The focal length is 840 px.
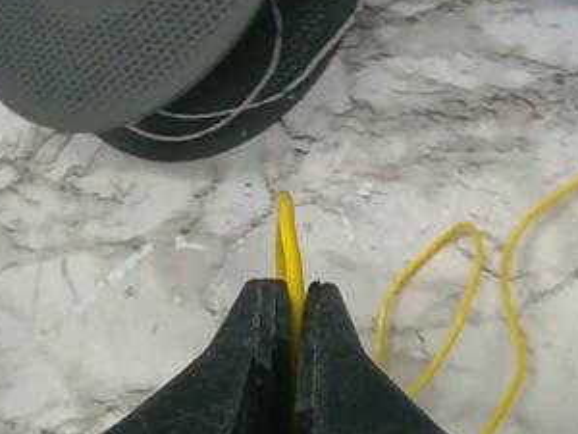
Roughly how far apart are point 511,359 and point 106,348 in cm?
20.6

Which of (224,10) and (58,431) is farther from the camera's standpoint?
(58,431)

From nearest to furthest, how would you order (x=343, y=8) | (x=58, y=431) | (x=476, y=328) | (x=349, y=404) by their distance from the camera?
(x=349, y=404)
(x=476, y=328)
(x=343, y=8)
(x=58, y=431)

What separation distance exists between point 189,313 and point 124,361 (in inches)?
1.78

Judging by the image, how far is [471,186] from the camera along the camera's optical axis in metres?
0.341

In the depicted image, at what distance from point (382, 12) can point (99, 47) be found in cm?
12.6

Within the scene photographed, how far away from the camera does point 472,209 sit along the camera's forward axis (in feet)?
1.113

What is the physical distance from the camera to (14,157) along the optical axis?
0.483 metres

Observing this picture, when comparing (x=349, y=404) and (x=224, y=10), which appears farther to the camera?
(x=224, y=10)

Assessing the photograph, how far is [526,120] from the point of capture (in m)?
0.333

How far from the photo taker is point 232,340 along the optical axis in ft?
0.373

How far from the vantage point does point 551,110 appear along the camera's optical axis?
328 mm

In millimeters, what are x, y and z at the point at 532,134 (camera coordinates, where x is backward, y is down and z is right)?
(-330, -33, 98)

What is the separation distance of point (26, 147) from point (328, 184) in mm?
197

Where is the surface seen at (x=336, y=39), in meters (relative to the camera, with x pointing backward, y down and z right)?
(-0.376, -0.080, 0.022)

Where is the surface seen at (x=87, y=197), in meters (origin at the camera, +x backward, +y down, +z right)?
(-0.448, -0.010, -0.106)

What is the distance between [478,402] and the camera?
12.82 inches

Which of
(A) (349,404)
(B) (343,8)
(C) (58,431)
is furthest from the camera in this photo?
(C) (58,431)

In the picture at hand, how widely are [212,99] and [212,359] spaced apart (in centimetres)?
31.4

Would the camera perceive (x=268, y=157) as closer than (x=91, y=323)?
Yes

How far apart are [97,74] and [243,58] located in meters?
0.075

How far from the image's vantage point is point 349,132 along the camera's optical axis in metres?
0.374

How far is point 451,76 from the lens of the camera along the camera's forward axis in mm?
353
